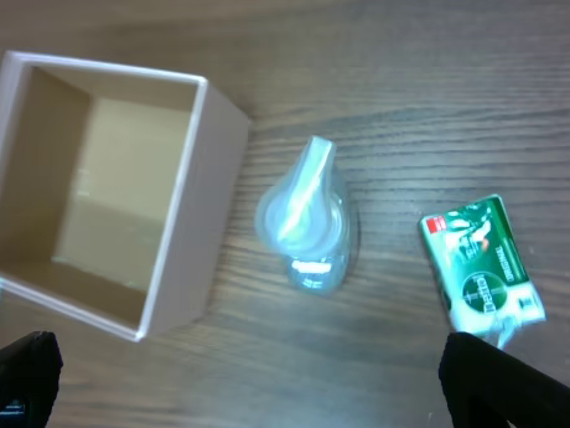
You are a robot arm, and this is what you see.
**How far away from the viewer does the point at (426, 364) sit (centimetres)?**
31.9

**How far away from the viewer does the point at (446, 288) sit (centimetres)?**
29.7

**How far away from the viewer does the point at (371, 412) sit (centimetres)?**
32.5

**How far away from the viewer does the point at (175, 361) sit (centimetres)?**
36.5

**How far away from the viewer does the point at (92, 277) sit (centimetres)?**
38.0

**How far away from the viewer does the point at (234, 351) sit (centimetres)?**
35.3

